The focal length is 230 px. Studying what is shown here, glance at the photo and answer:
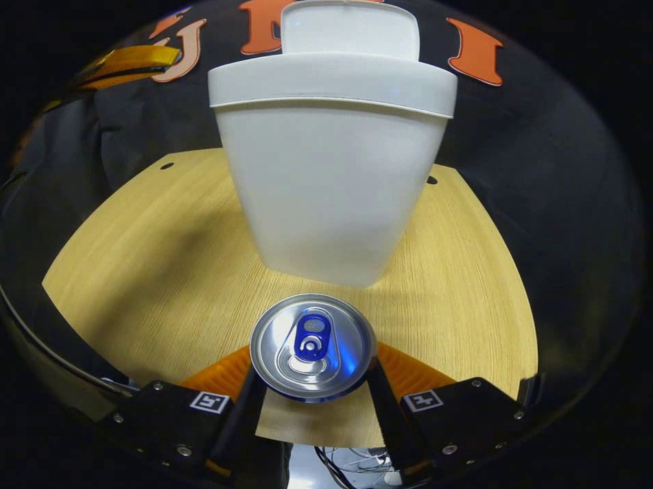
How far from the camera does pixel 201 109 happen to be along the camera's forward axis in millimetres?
491

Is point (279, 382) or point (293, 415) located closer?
point (279, 382)

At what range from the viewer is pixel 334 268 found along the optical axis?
0.270 meters

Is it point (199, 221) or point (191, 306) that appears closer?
point (191, 306)

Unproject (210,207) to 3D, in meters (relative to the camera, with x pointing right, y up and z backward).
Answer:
(-0.241, 0.091, -0.407)

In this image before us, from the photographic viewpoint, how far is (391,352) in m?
0.118

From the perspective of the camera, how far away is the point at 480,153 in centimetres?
48.6

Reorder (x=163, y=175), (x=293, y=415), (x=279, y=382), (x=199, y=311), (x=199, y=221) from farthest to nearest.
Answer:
1. (x=163, y=175)
2. (x=199, y=221)
3. (x=199, y=311)
4. (x=293, y=415)
5. (x=279, y=382)

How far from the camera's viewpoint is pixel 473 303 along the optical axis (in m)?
0.268

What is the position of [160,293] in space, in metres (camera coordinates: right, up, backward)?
(-0.251, -0.083, -0.257)

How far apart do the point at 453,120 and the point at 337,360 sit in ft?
2.196

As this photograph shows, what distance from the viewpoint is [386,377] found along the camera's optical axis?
9.1cm

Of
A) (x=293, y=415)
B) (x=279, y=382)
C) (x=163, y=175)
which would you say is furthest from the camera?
(x=163, y=175)

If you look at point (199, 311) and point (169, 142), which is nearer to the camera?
point (199, 311)

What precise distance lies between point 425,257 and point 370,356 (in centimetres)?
27.0

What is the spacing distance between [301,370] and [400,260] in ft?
0.876

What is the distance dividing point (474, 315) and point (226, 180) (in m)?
0.590

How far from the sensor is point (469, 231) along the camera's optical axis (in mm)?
387

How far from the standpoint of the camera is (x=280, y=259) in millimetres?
280

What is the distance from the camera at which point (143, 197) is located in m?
0.439

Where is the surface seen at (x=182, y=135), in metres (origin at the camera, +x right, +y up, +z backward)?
(-0.528, 0.471, -0.591)

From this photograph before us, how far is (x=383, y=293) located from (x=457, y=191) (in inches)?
16.63

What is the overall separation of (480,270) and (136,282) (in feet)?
1.950
